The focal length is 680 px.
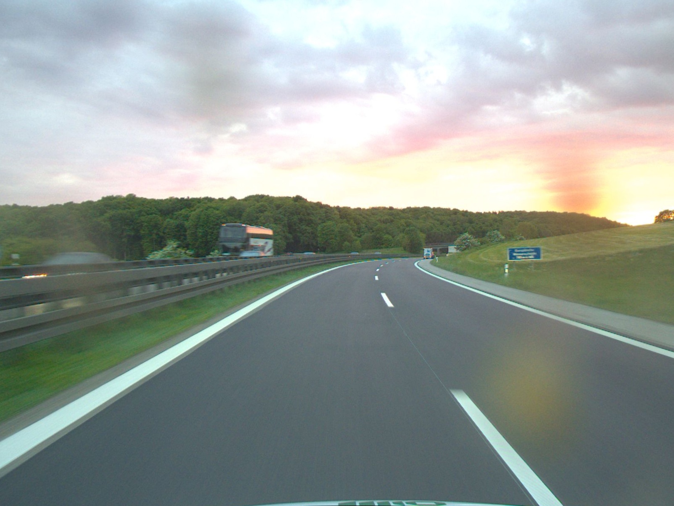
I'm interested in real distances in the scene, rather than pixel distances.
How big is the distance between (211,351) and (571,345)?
586 cm

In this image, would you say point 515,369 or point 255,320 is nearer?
point 515,369

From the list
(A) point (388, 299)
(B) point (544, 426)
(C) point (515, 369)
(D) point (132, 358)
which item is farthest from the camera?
(A) point (388, 299)

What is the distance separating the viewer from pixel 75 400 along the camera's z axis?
6847mm

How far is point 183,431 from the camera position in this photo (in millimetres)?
5791

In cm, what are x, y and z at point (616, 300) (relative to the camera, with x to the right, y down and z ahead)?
(807, 129, 1940)

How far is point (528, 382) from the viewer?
8.02m

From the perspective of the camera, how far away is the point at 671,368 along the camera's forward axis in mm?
9032

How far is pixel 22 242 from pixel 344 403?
159ft

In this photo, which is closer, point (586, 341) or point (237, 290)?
point (586, 341)

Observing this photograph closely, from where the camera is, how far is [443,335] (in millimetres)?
12456

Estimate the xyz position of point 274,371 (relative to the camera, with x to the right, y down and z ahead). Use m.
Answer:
(-0.77, 1.41, 8.54)

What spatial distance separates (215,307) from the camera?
16.7 m

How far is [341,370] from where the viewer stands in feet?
28.1

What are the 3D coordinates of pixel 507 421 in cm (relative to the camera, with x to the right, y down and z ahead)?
(154, 145, 612)

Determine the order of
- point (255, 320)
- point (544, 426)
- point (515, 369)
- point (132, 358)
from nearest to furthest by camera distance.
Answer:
point (544, 426)
point (515, 369)
point (132, 358)
point (255, 320)

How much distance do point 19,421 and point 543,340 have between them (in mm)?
8683

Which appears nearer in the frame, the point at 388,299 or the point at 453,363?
the point at 453,363

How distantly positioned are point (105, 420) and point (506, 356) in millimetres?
5966

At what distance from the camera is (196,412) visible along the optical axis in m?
6.45

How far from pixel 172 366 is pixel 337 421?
143 inches

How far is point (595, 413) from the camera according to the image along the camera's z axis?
645 centimetres

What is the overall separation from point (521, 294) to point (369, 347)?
15075mm
